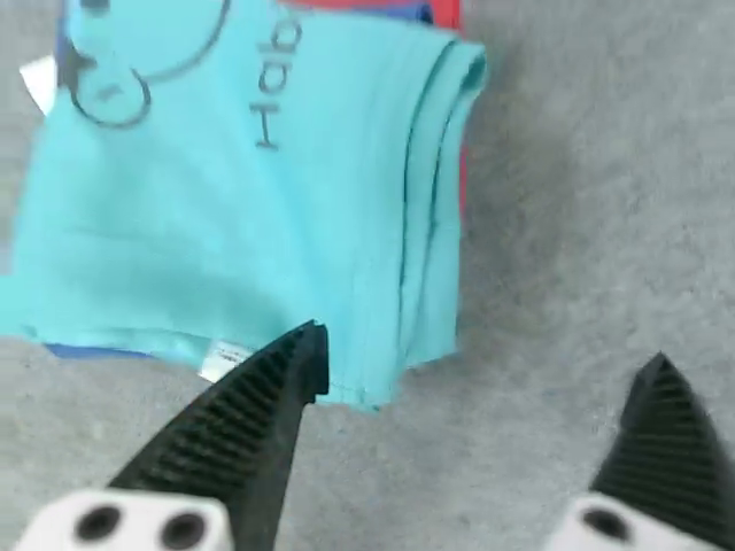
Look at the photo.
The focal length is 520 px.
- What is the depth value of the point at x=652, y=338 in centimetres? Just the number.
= 28.6
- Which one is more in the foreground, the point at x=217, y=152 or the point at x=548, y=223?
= point at x=217, y=152
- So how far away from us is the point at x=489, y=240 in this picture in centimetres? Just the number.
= 27.6
